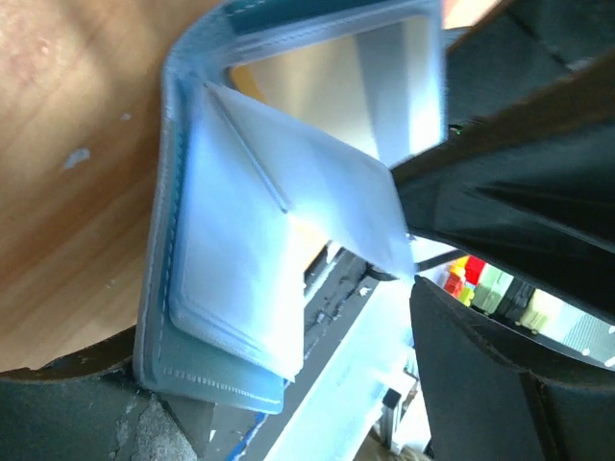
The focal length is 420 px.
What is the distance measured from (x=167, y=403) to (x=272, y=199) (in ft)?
0.235

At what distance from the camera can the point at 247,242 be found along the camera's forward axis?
0.122 metres

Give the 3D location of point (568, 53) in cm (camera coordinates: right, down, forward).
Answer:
(7.4, -5.1, 11.4)

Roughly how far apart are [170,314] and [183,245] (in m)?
0.015

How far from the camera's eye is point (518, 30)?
0.115 metres

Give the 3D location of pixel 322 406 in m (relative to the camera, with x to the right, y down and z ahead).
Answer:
(0.014, 0.161, 0.376)

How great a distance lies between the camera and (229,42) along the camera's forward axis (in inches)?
4.42

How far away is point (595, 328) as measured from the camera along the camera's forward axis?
3.935 m

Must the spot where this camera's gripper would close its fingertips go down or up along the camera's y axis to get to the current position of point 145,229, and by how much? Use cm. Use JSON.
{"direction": "up", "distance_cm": 1.9}

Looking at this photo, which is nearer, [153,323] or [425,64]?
[153,323]

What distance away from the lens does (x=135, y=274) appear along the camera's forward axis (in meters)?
0.131

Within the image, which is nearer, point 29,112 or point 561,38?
point 29,112

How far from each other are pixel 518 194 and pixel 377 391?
55.1cm

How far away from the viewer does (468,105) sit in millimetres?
139

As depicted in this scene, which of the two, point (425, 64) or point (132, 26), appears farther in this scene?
point (425, 64)

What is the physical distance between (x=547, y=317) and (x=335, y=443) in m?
3.952

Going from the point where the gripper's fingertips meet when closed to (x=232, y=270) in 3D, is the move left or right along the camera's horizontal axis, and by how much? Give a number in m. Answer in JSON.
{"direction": "left", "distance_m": 0.026}

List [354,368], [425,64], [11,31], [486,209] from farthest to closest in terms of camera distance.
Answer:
[354,368]
[425,64]
[486,209]
[11,31]

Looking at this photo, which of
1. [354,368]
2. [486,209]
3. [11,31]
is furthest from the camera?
[354,368]

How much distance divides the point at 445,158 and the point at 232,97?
54 millimetres

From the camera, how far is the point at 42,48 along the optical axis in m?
0.086

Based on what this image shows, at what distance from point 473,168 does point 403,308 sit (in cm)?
44.2

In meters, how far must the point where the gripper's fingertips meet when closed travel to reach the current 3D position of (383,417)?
0.713

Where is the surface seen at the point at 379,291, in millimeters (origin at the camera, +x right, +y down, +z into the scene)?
(66, 56, 379)

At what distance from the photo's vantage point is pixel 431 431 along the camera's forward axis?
116 millimetres

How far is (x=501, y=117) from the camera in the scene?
86 millimetres

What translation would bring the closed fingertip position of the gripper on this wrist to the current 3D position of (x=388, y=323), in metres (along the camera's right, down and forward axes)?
(0.088, 0.088, 0.323)
